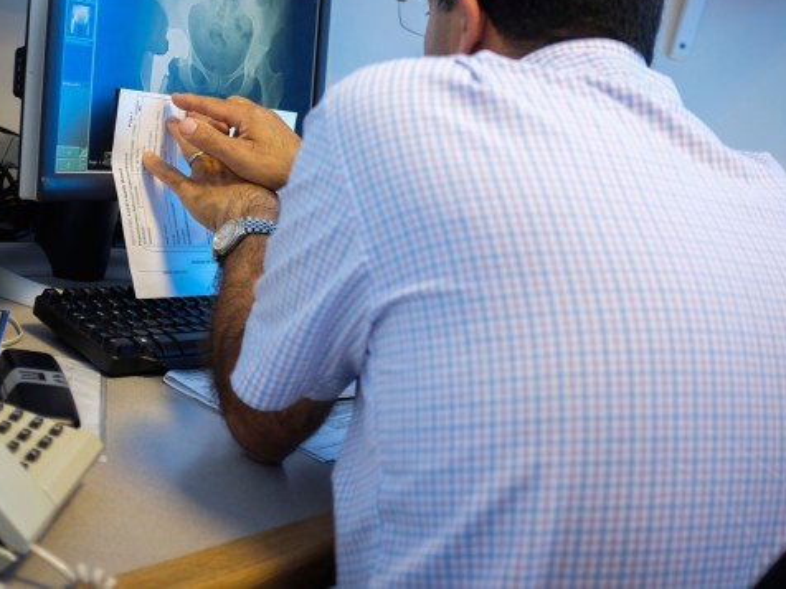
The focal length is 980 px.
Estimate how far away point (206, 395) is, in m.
0.93
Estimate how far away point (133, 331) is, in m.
0.97
